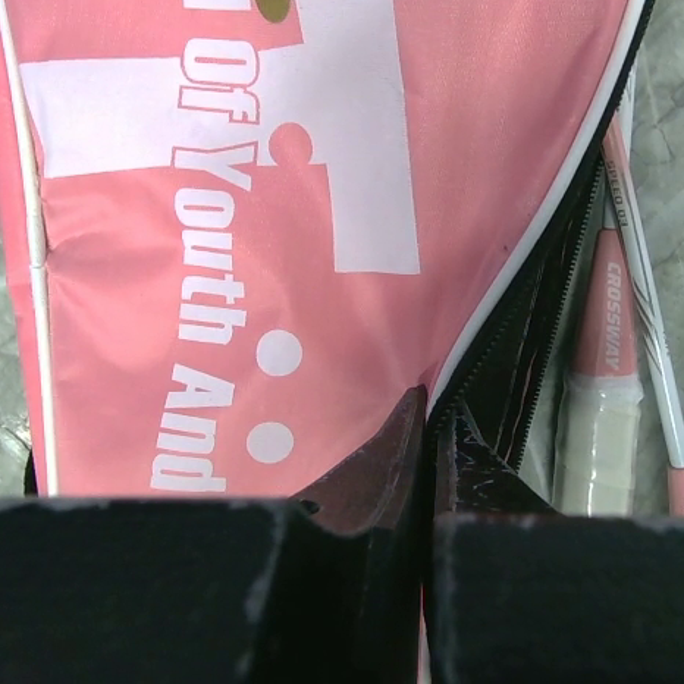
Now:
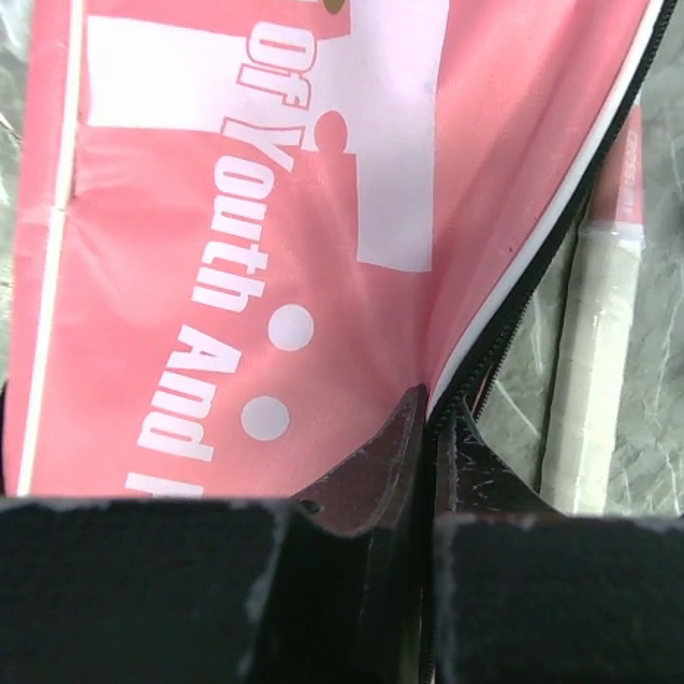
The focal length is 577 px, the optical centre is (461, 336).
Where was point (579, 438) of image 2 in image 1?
hidden
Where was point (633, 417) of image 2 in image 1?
hidden
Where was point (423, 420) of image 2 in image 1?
on the gripper
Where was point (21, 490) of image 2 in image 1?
out of view
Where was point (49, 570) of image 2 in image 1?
on the gripper
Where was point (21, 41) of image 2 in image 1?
out of view
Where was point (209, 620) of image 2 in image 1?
on the gripper
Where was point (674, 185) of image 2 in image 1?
out of view
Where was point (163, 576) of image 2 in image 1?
on the gripper
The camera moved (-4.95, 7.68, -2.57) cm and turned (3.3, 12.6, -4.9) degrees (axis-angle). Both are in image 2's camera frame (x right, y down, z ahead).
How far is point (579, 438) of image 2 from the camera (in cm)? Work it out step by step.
Same point in image 1: hidden, so can't triangulate
Depth ~ 21.4 cm
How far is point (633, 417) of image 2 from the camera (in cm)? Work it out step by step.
Same point in image 1: hidden, so can't triangulate
Depth ~ 24.9 cm
